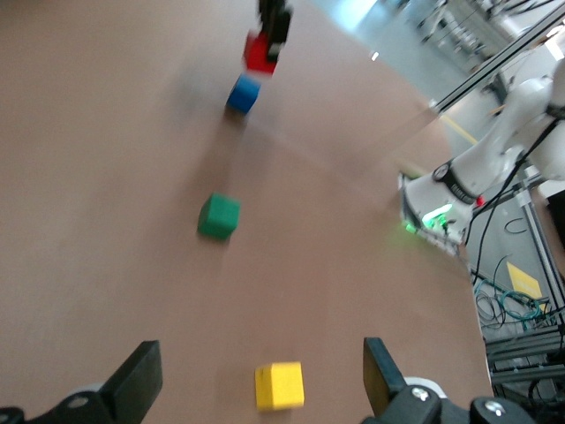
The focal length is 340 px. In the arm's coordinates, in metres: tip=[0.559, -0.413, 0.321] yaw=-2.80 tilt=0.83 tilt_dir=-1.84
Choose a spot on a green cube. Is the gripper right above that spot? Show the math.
Green cube: pixel (219, 216)
Where the gripper would land: (132, 396)
Error right in the picture ≈ 0.069 m
Error up in the picture ≈ 0.246 m
Picture right, in the arm's axes = (cos(yaw), sin(yaw)) = (cos(-2.80), sin(-2.80)) = (-0.942, -0.335)
Picture up, in the arm's axes = (-sin(yaw), cos(yaw)) = (0.335, -0.942)
Move = error right * picture right + error up * picture up = 0.069 * (-0.942, -0.335) + 0.246 * (0.335, -0.942) = (0.017, -0.255) m
Target = tip + move = (0.559, -0.413) + (0.017, -0.255) = (0.576, -0.668) m
Distance to move = sqrt(0.017^2 + (-0.255)^2) = 0.256 m
Lined up (within 0.02 m)? 0.256 >= 0.02, so no
